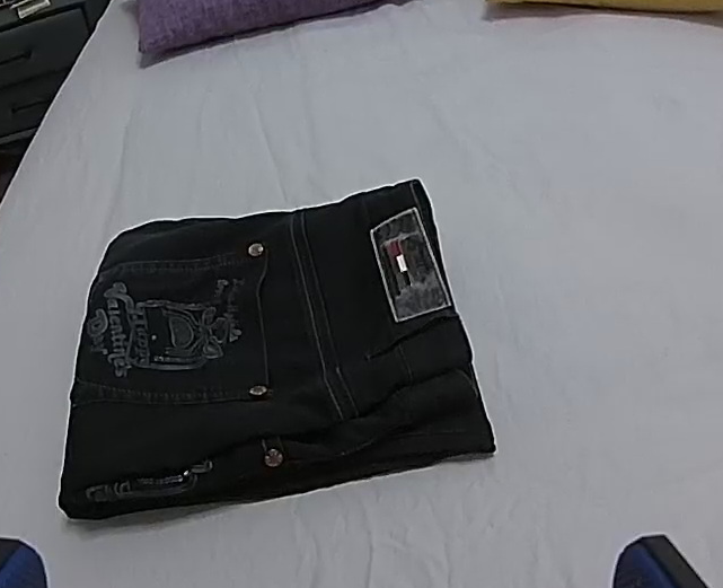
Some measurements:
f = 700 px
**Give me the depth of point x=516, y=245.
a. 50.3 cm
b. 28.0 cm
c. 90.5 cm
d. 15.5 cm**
a.

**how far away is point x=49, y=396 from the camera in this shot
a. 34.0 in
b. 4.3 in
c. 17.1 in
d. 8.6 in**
c.

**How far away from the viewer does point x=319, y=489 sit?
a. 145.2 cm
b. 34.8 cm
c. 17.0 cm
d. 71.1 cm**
b.

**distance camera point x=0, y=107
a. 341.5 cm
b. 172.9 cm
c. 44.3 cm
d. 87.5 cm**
b.

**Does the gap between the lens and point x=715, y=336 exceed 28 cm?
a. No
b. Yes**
b.

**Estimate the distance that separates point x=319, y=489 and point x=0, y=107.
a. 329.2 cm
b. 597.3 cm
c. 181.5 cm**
c.

